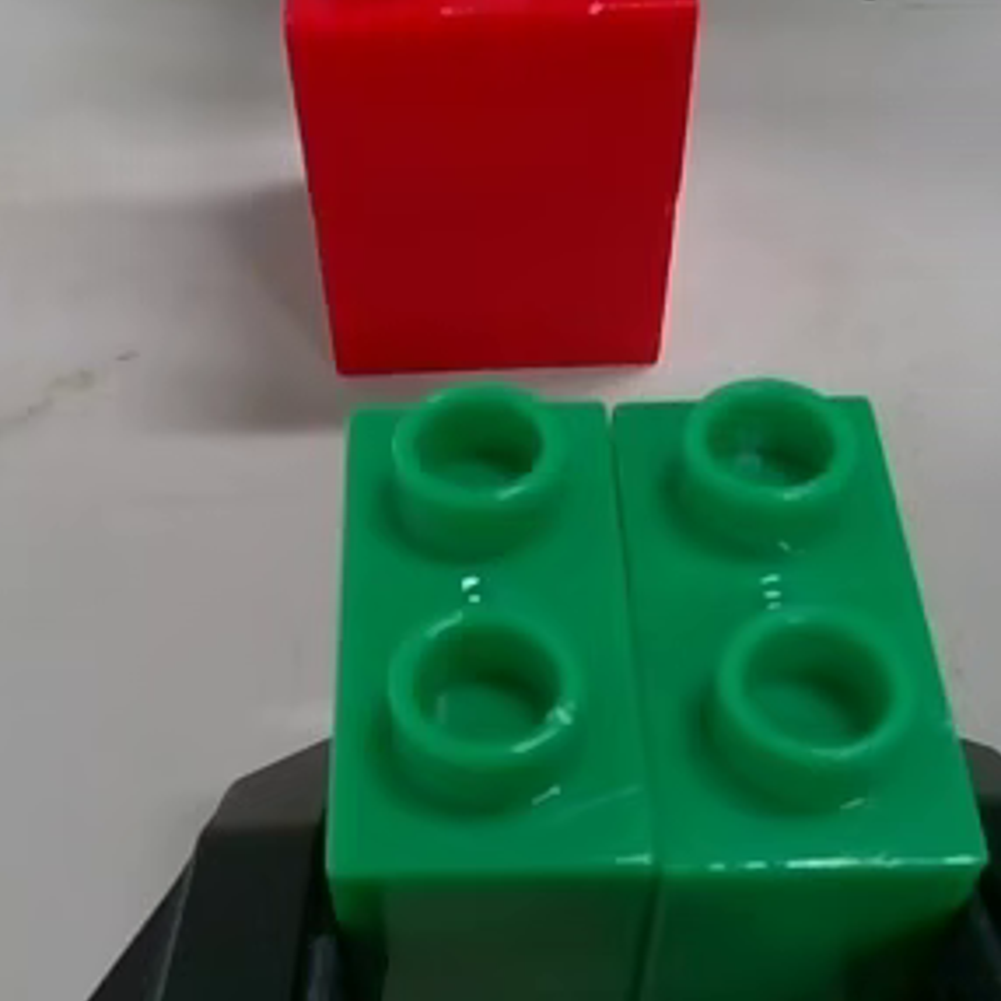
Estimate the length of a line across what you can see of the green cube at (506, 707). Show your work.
True size ≈ 1.6 cm
Edge pixels: (337, 707), (635, 707)
Apparent size = 635 − 337 = 298 px
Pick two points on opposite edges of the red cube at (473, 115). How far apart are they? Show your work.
True size ≈ 3.2 cm
Edge pixels: (299, 115), (684, 115)
Apparent size = 684 − 299 = 385 px
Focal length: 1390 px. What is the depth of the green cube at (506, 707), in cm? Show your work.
Depth = focal length × true size ÷ apparent size = 1390 × 1.6 ÷ 298 = 7.5 cm
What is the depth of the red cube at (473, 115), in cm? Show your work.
Depth = focal length × true size ÷ apparent size = 1390 × 3.2 ÷ 385 = 11.6 cm
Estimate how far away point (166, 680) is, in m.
0.117
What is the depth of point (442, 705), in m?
0.075
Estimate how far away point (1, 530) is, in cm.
12.7
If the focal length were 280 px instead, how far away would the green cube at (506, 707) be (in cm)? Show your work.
Depth = focal length × true size ÷ apparent size = 280 × 1.6 ÷ 298 = 1.5 cm
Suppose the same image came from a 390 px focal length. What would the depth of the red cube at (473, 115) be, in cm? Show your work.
Depth = focal length × true size ÷ apparent size = 390 × 3.2 ÷ 385 = 3.2 cm
